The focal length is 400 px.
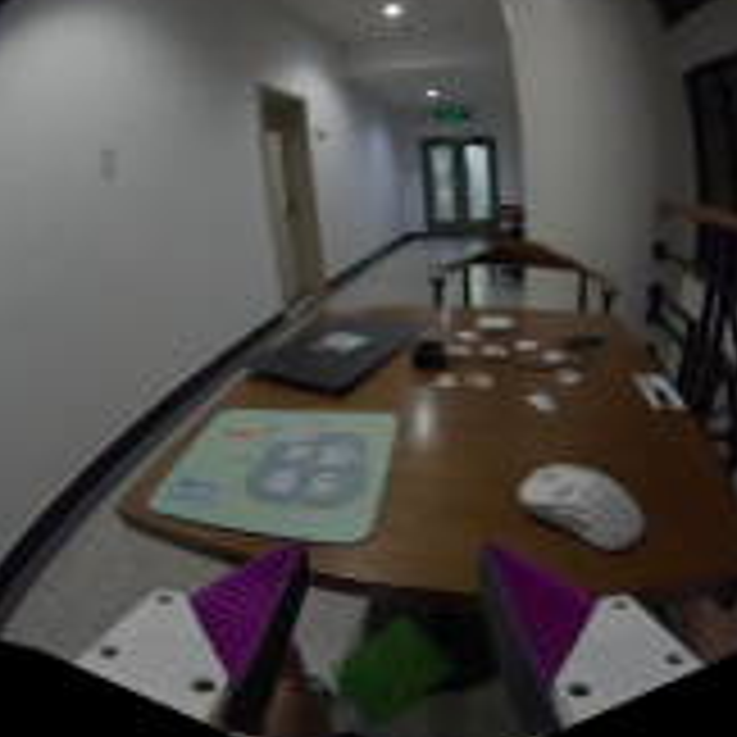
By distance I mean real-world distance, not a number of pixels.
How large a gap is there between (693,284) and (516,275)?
84.73 inches

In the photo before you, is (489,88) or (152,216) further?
(489,88)

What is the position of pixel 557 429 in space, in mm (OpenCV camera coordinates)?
(228, 71, 440)

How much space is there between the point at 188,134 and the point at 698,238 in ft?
15.94

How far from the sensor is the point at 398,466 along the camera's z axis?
0.42 m

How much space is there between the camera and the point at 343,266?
4.63m

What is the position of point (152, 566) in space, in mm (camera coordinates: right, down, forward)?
(-808, 698, 1164)

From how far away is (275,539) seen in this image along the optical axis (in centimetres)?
33.8

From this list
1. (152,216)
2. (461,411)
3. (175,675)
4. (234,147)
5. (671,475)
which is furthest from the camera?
(234,147)

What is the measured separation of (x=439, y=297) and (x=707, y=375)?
0.95 m

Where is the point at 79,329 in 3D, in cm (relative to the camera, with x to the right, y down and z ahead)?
(-137.4, -21.8, 150.6)

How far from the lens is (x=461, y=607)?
27.0cm

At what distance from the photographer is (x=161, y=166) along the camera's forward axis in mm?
1827

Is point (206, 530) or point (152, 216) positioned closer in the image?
point (206, 530)

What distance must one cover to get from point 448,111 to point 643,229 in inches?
240.75

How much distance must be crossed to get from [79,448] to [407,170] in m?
6.78

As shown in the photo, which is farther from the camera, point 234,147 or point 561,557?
point 234,147

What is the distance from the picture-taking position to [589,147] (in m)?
1.27

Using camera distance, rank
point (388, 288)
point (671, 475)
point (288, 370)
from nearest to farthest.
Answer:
1. point (671, 475)
2. point (288, 370)
3. point (388, 288)

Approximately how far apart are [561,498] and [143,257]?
2222mm

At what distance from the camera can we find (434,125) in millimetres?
6099

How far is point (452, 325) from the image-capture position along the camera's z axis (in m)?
0.79

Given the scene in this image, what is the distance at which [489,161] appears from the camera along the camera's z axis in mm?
6139
